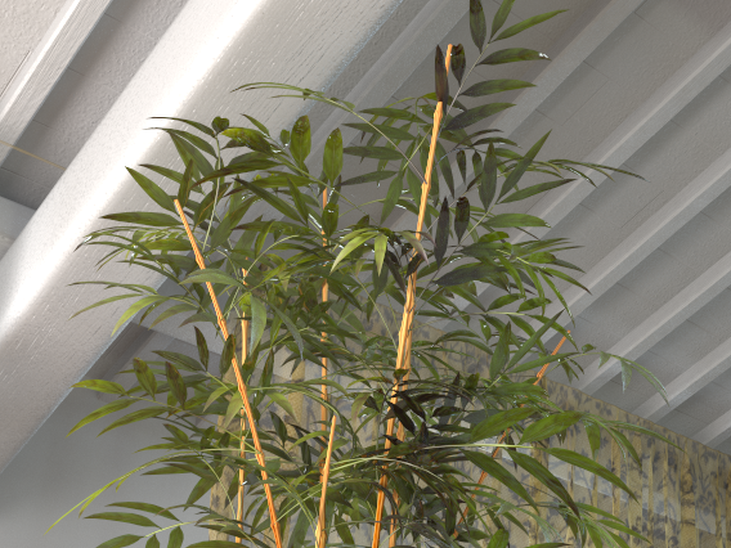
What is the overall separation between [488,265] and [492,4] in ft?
4.34

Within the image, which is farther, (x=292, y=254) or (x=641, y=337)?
(x=641, y=337)

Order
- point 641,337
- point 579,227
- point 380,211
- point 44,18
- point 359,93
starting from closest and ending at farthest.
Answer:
point 44,18
point 359,93
point 380,211
point 579,227
point 641,337

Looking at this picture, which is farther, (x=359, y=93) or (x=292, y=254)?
(x=292, y=254)

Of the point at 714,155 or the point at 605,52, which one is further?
the point at 714,155

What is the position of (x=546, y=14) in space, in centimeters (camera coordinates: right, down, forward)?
(34, -49, 222)

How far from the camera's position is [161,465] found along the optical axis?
423 cm

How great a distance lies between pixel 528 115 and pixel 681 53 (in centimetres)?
51

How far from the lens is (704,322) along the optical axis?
4.62 m

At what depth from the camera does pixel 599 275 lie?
421 cm

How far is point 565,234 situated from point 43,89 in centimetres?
189

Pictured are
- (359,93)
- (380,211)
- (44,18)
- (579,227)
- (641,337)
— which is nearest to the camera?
(44,18)

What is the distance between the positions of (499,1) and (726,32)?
0.74 metres

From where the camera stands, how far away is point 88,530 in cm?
397

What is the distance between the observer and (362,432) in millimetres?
9059

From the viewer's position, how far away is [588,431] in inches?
101

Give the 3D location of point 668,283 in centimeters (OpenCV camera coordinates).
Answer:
(115, 4, 440)

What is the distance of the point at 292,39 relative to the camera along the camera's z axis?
8.57ft

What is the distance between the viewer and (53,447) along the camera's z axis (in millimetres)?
3968

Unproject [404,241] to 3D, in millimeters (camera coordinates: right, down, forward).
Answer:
(134, -112, 3959)

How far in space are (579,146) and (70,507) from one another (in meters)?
2.15

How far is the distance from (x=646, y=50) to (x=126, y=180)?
67.3 inches

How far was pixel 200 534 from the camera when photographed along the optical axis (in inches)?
168
